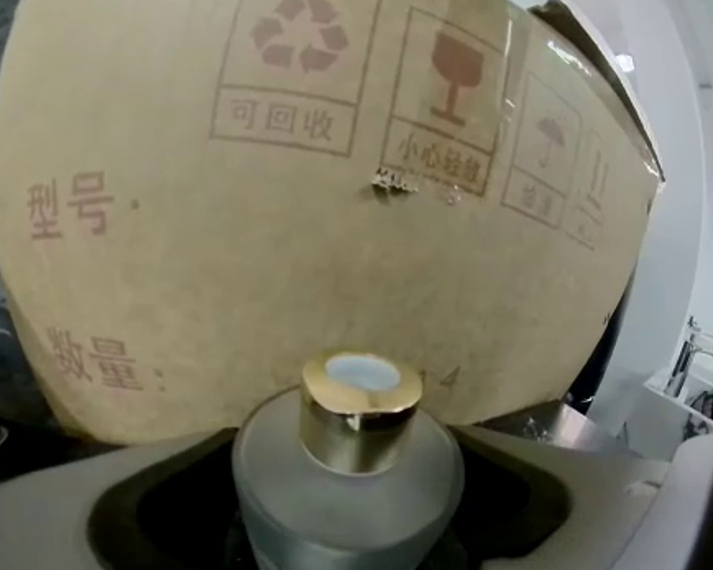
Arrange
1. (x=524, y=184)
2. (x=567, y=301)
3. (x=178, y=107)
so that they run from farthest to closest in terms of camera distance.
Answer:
(x=567, y=301), (x=524, y=184), (x=178, y=107)

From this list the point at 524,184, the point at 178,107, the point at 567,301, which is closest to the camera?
the point at 178,107

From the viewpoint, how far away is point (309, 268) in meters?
0.097

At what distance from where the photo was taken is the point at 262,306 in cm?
9.7

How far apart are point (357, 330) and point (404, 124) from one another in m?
0.088

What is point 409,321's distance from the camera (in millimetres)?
117

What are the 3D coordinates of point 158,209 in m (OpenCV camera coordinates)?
(-0.072, -0.030, 0.076)

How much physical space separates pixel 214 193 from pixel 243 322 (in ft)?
0.173

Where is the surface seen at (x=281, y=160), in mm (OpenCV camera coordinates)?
(-26, -44, 81)

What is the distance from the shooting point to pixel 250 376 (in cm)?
10.7

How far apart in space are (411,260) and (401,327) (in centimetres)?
3.3

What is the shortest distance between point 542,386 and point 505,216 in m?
0.178

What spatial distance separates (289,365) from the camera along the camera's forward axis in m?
0.110

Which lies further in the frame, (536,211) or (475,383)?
(475,383)

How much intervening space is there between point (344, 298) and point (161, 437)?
14.1 centimetres

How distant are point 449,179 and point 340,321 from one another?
0.248 ft

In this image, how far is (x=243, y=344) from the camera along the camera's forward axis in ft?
0.332

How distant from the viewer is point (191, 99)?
67mm

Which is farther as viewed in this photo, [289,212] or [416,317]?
[416,317]

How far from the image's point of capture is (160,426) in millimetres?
105

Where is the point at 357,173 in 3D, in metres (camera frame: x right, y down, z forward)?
(0.001, -0.041, 0.089)

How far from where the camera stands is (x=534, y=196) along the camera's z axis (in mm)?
110
